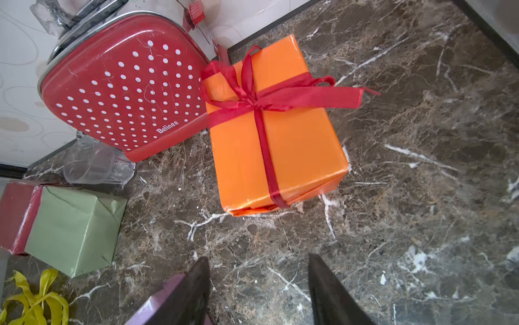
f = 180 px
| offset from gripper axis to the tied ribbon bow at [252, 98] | 0.8 cm to the left and 5.3 cm up |
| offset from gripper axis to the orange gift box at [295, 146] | 3.8 cm to the right and 1.5 cm up |
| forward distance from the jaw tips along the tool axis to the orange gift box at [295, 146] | 11.6 cm |
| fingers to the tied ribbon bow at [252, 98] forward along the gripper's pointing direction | 16.1 cm |
